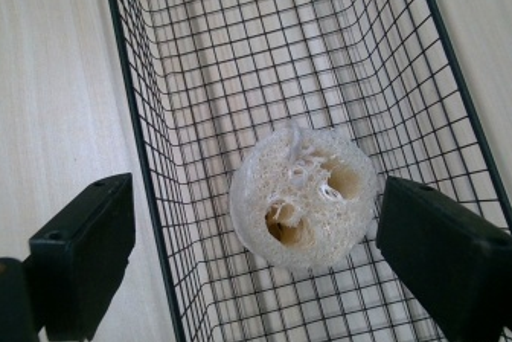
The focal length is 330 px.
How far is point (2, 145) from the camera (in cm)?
23.7
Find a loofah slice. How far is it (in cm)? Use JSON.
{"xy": [302, 196], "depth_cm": 13.8}
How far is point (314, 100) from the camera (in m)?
0.227
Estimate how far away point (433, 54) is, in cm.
22.5
